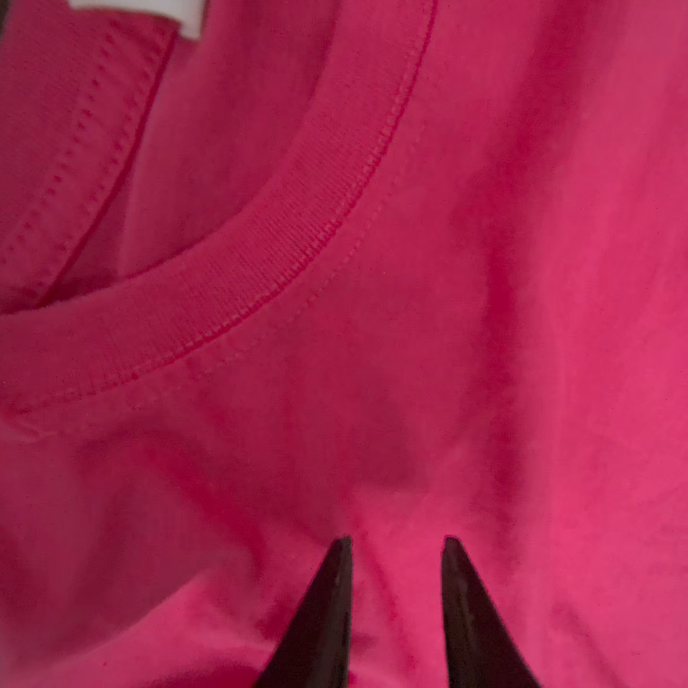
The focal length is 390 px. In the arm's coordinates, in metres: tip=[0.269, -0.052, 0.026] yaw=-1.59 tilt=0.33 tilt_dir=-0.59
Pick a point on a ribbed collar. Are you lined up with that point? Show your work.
Ribbed collar: pixel (265, 268)
Going straight down, the gripper lands at: (380, 515)
Error right in the picture ≈ -0.028 m
Error up in the picture ≈ 0.066 m
Picture right, in the arm's axes = (cos(yaw), sin(yaw)) = (cos(-1.59), sin(-1.59)) = (-0.019, -1.000)
Picture up, in the arm's axes = (-sin(yaw), cos(yaw)) = (1.000, -0.019)
Move = error right × picture right + error up × picture up = -0.028 × (-0.019, -1.000) + 0.066 × (1.000, -0.019) = (0.067, 0.027) m
New position = tip + move = (0.269, -0.052) + (0.067, 0.027) = (0.336, -0.025) m
Distance to move = √(0.067² + 0.027²) = 0.072 m
Lined up (within 0.02 m)? 0.072 ≥ 0.02, so no
